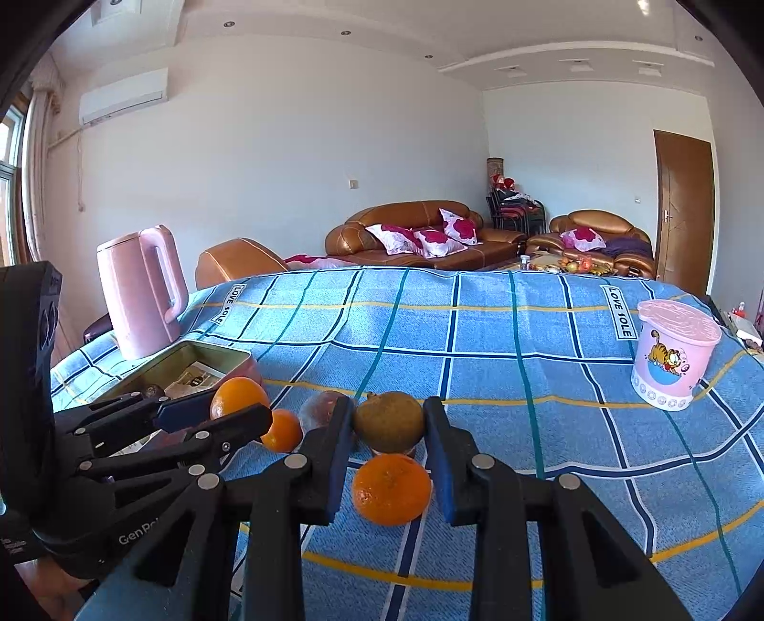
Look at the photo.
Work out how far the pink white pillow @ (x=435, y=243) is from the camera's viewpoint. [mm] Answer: ~2472 mm
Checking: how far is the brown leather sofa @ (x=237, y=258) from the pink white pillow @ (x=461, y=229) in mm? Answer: ~2357 mm
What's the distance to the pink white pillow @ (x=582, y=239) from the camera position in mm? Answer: ~2533 mm
